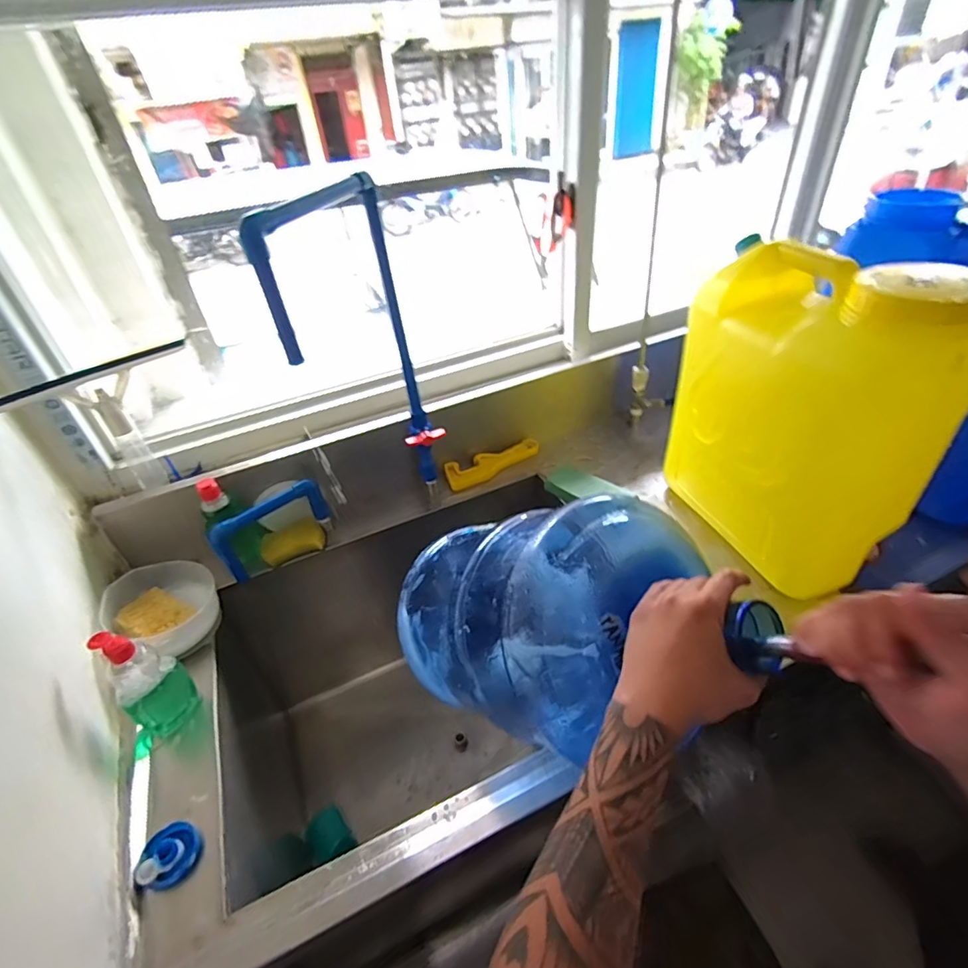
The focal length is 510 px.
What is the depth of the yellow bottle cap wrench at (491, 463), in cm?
102.5
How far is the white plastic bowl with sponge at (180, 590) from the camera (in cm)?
76.0
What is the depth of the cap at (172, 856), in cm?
54.2
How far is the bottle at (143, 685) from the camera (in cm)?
63.1
